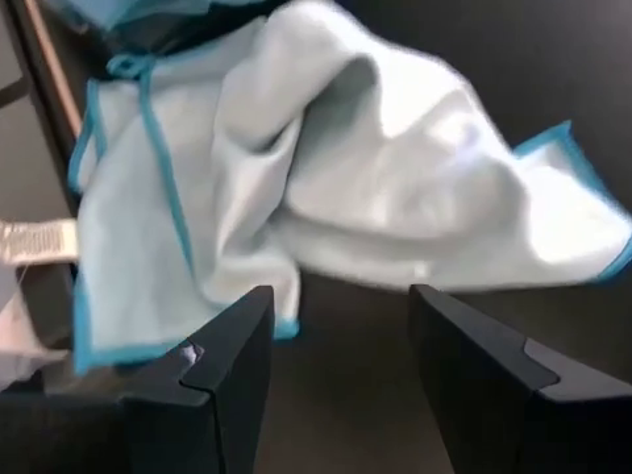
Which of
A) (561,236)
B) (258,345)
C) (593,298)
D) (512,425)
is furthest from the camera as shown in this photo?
(593,298)

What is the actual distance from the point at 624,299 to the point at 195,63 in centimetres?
26.5

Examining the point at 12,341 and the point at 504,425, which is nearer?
the point at 504,425

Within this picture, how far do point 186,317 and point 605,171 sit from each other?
8.94 inches

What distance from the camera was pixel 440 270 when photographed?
20.3 centimetres

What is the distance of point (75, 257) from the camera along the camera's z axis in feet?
0.63

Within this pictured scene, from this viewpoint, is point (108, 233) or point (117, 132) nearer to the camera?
point (108, 233)

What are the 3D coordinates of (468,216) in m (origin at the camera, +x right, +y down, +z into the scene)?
(0.070, -0.009, 0.199)

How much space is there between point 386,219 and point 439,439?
4.17 inches

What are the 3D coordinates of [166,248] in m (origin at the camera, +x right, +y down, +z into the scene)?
(-0.081, 0.006, 0.232)

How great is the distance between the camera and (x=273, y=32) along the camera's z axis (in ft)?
0.59

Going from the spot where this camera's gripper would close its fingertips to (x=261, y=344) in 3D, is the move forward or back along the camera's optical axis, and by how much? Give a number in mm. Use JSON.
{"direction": "back", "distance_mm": 24}

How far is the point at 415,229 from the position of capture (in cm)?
20.8

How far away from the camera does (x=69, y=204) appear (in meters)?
0.26

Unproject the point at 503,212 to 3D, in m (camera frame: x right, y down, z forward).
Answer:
(0.082, -0.011, 0.188)

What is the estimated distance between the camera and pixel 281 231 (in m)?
0.23

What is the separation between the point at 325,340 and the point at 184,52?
0.20m

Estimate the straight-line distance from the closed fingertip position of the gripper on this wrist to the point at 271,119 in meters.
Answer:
0.11

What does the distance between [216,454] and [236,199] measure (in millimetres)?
133

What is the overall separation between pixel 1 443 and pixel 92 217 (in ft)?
0.63

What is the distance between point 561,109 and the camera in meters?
0.23

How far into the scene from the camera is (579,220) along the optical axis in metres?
0.19

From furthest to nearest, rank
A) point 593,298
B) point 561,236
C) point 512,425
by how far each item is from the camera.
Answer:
1. point 593,298
2. point 561,236
3. point 512,425

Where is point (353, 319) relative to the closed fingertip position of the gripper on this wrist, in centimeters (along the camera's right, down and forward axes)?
(1.0, 2.3, 10.9)

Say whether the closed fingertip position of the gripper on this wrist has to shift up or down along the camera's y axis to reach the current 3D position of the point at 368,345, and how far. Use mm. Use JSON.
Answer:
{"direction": "down", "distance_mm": 36}

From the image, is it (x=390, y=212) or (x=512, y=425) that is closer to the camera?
(x=512, y=425)

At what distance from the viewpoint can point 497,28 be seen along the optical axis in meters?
0.24
